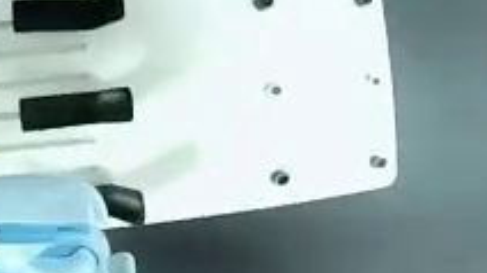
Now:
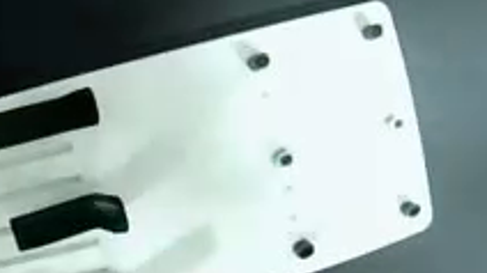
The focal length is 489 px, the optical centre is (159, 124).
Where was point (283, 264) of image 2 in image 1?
[262, 190]
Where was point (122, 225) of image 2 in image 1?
[127, 116]
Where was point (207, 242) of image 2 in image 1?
[191, 159]
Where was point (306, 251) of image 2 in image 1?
[282, 180]
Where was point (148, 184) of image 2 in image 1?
[149, 91]
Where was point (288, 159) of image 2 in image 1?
[277, 90]
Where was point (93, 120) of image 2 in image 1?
[117, 16]
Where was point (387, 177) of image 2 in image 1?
[360, 128]
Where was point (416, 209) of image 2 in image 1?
[383, 163]
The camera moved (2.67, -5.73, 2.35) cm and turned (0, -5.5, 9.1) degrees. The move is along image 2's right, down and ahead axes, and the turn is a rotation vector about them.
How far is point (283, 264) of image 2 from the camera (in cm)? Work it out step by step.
Match in image 1: (262, 190)
Lens distortion: too large to triangulate
Depth by eye ≈ 29.3 cm
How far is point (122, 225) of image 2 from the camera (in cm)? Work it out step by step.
Match in image 1: (127, 116)
Lens distortion: small
Corrected for the turn = (127, 116) rotated by (0, 5.5, -9.1) degrees = (173, 117)
Shift in y = 117 − 225 = -108 px
Pixels from centre = 117 − 124 = -7 px
Depth = (focal length × move down − pixels from centre × move ahead) ÷ shift = (489 × (-5.73) − (-7) × 2.35) ÷ (-108) = (-2801.97 − (-16.45)) ÷ (-108) = -2785.52 ÷ (-108) = 25.8 cm
